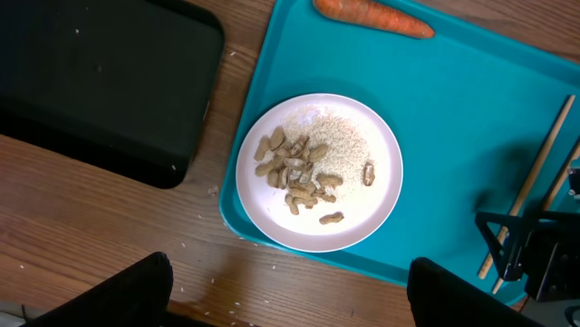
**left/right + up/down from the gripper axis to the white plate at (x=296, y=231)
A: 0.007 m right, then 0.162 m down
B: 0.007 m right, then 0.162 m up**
A

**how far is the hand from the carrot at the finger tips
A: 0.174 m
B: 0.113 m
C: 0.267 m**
C

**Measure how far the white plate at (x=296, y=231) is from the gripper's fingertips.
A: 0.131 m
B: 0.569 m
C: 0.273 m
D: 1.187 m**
C

